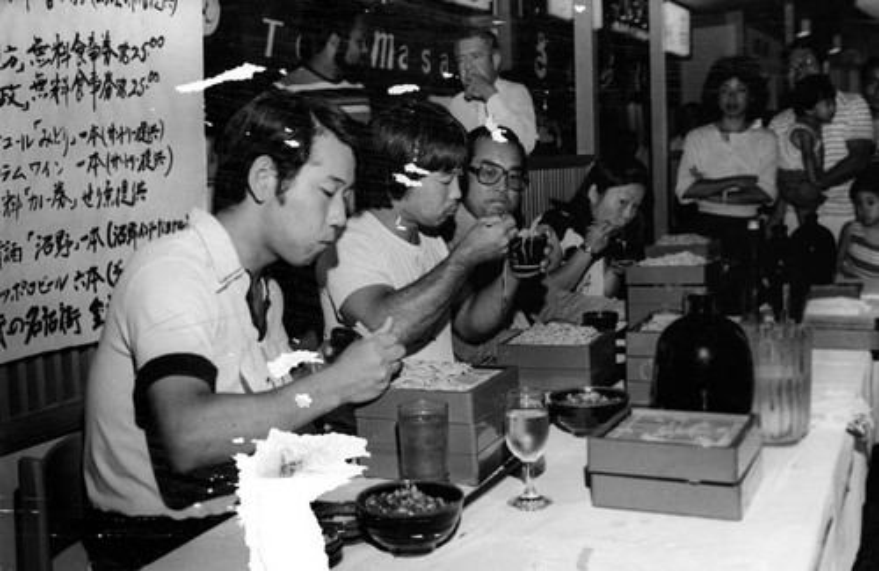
Hey, which is nearer the camera, the wine glass at (526, 440) or the man wearing eyeglasses at (486, 201)? Answer: The wine glass
Give the depth of the wooden box tray at (677, 462) relative to the camera. Use feet. Roughly is fine. Answer: Roughly 5 feet
Give me the depth of the pitcher of water. Use feet. Roughly is fine. Answer: Roughly 6 feet
What is the depth value of the point at (257, 424) in feet? Roughly is fine. Answer: Roughly 6 feet
Depth of the stacked wooden box at (463, 424) from the viewer in feet? Roughly is fine. Answer: Roughly 6 feet
Who's farther from the camera here, the point at (132, 134) or the point at (435, 85)? Answer: The point at (435, 85)
How far apart, point to point, are the wine glass at (526, 440) and the man wearing eyeglasses at (486, 201) in feet? Roughly is fine. Answer: Roughly 4 feet
